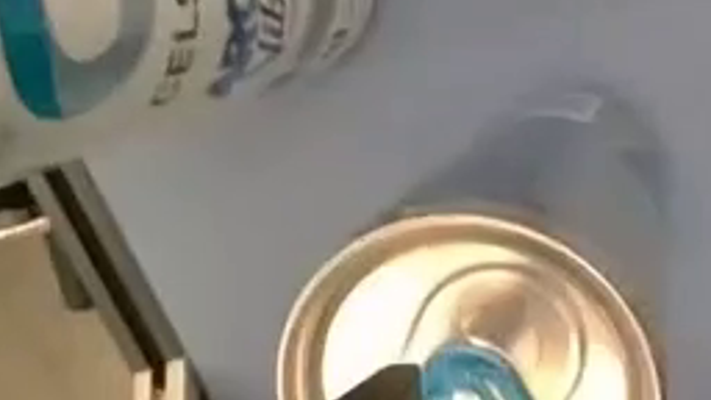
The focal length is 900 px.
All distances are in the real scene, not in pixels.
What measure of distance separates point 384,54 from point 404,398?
6.01 inches

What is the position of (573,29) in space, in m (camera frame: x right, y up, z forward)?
(0.053, 0.042, 0.220)

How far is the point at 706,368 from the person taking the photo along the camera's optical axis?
23.3cm

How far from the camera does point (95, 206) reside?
0.882 ft

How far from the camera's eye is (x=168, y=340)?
0.27 m

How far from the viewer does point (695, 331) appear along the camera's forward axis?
0.763 ft

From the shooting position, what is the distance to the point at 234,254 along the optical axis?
0.864ft

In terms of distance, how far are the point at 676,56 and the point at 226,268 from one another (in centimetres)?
13.5

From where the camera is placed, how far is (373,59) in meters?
0.24

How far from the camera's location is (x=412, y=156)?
240mm

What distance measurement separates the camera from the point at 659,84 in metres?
0.22

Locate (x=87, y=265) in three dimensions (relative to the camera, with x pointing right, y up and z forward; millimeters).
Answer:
(-71, -18, 271)

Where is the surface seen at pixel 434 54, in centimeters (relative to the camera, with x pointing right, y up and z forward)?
(2.1, 3.6, 23.1)

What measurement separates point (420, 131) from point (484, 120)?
0.057 ft

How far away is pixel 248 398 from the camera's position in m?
0.27
